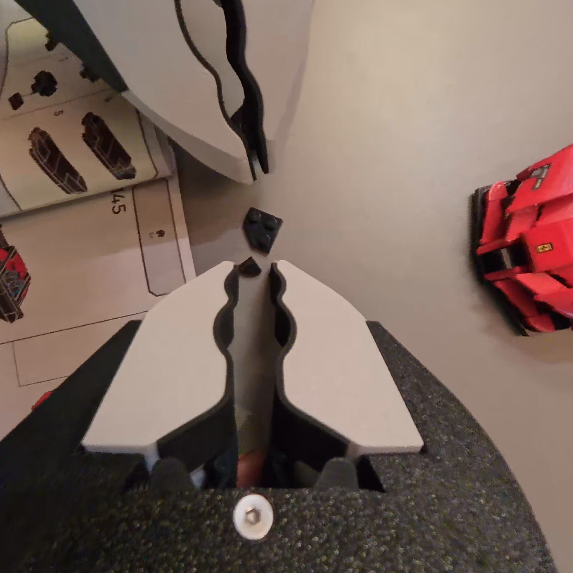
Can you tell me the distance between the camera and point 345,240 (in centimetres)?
14.9

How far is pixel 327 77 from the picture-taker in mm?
159

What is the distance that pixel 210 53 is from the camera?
15.9 centimetres

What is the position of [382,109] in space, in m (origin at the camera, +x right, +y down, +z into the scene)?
(0.043, -0.081, 0.157)

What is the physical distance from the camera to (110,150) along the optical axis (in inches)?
5.12

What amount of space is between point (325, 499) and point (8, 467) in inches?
2.18

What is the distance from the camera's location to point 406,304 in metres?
0.146

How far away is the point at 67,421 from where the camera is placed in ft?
0.209

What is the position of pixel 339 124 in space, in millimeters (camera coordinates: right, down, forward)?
(23, -75, 156)

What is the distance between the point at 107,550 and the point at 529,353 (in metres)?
0.159

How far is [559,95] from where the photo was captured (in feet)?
0.517

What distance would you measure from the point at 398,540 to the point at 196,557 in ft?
0.094

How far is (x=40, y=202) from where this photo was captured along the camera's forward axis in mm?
134

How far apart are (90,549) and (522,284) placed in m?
0.148

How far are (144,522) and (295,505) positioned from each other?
2.3 centimetres

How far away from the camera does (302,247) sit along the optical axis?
0.488ft

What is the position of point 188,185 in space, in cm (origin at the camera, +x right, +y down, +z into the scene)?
(-4.6, -4.7, 15.1)
